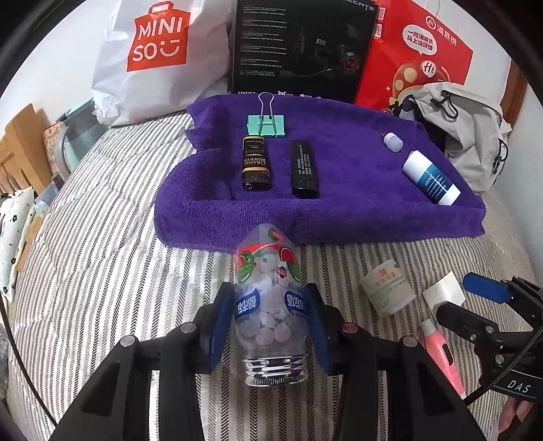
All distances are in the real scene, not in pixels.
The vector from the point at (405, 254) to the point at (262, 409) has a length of 157 mm.
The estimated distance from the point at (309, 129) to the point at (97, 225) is 262 mm.
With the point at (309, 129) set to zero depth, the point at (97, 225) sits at -94 mm.
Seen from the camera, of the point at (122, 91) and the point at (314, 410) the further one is the point at (122, 91).
